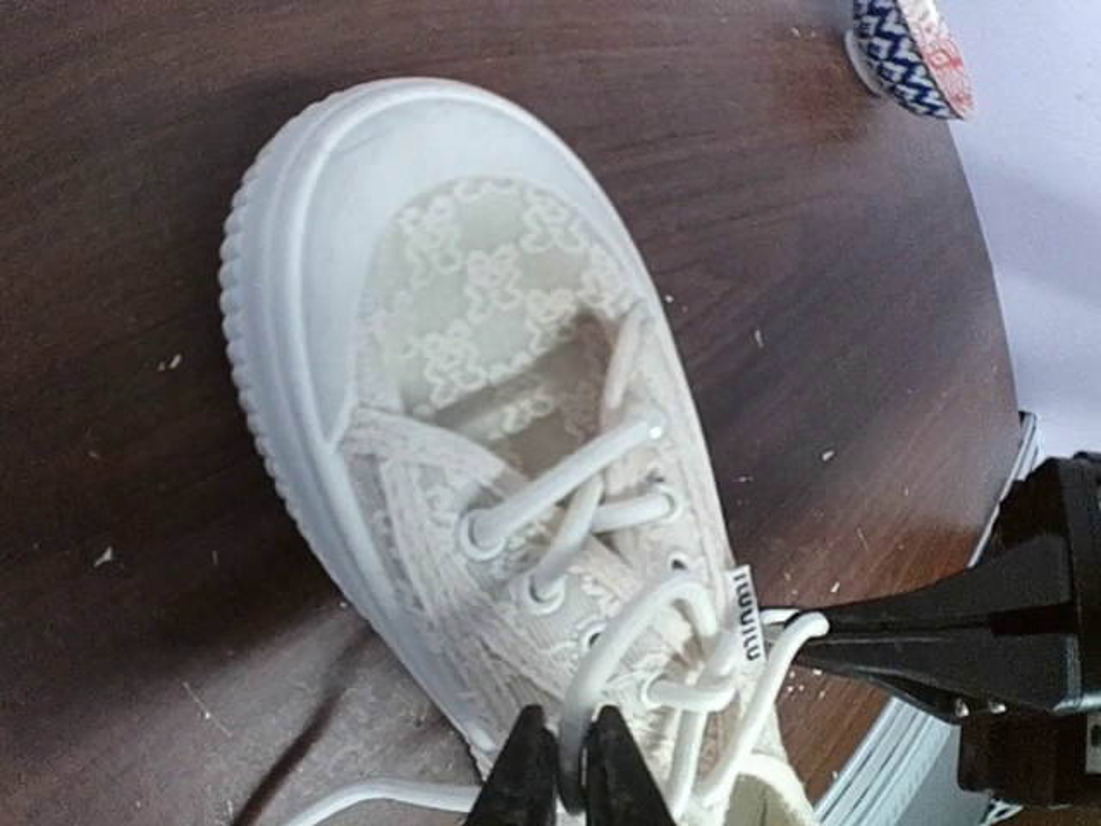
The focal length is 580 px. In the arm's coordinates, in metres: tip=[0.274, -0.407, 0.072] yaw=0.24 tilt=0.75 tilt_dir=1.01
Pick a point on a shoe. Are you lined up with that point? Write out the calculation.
Shoe: at (460, 377)
Going straight down, the gripper lands at: (551, 718)
Offset right in the image ≈ -0.010 m
Offset up in the image ≈ 0.065 m
Image right, in the arm's axes = (cos(yaw), sin(yaw)) = (cos(0.24), sin(0.24)) = (0.971, 0.238)
Image up, in the arm's axes = (-sin(yaw), cos(yaw)) = (-0.238, 0.971)
Move = offset right · image right + offset up · image up = -0.010 · (0.971, 0.238) + 0.065 · (-0.238, 0.971) = (-0.025, 0.061) m
New position = tip + move = (0.274, -0.407) + (-0.025, 0.061) = (0.249, -0.346) m
Distance to move = √((-0.025)² + 0.061²) = 0.066 m
Lined up (within 0.02 m)? 0.066 ≥ 0.02, so no
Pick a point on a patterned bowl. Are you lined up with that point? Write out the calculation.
Patterned bowl: at (904, 52)
Going straight down, the gripper lands at: (551, 718)
Offset right in the image ≈ 0.225 m
Offset up in the image ≈ 0.273 m
Image right, in the arm's axes = (cos(yaw), sin(yaw)) = (cos(0.24), sin(0.24)) = (0.971, 0.238)
Image up, in the arm's axes = (-sin(yaw), cos(yaw)) = (-0.238, 0.971)
Move = offset right · image right + offset up · image up = 0.225 · (0.971, 0.238) + 0.273 · (-0.238, 0.971) = (0.154, 0.319) m
New position = tip + move = (0.274, -0.407) + (0.154, 0.319) = (0.428, -0.088) m
Distance to move = √(0.154² + 0.319²) = 0.354 m
Lined up (within 0.02 m)? 0.354 ≥ 0.02, so no
